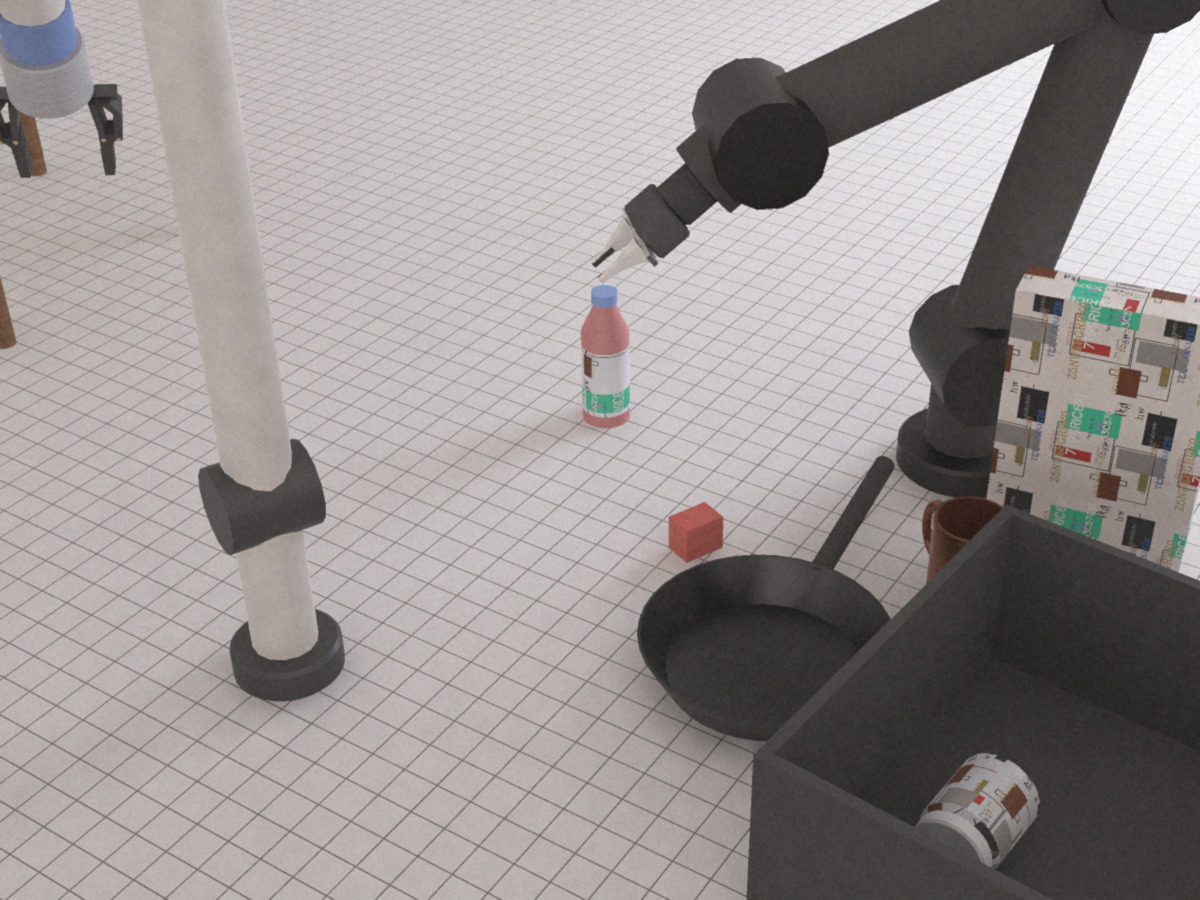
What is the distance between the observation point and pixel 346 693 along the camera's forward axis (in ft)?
5.006

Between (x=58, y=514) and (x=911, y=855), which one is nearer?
(x=911, y=855)

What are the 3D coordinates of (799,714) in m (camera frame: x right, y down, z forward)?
(0.152, 0.202, 1.247)

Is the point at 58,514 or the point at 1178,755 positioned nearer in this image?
the point at 1178,755

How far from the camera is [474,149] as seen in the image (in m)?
2.563

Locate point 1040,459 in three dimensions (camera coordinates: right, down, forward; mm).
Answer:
(444, 10, 1648)

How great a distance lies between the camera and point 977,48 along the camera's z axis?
59.45 inches

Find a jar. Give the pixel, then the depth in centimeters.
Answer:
(983, 809), 129.4 centimeters

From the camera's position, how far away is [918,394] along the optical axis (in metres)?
1.942

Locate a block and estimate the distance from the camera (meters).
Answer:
(695,532), 1.664 meters

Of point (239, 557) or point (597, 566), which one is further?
point (597, 566)

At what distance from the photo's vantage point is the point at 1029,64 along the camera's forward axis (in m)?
2.822

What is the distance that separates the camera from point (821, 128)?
1.520 meters

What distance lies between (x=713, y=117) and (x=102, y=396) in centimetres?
86.3

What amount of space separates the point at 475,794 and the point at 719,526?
415 millimetres

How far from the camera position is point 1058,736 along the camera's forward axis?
1458 millimetres

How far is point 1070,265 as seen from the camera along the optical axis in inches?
86.86

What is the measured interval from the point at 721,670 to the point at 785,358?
58.8 centimetres

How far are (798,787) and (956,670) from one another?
34.1 cm
